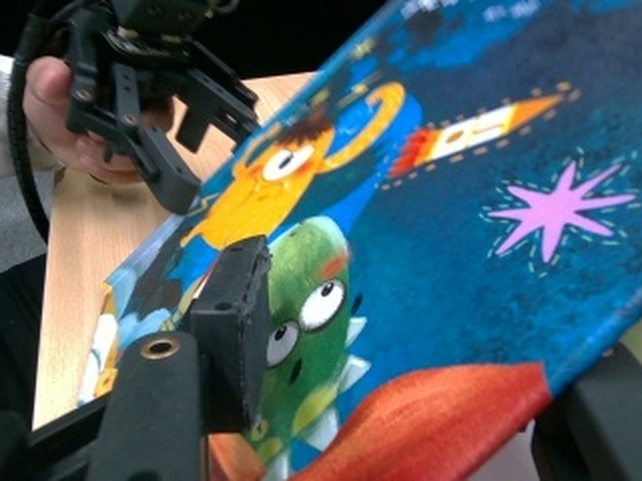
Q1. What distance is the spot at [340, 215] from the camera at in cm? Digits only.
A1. 12.7

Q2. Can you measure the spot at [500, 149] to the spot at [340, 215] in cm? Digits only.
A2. 5.0

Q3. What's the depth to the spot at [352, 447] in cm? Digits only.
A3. 7.1

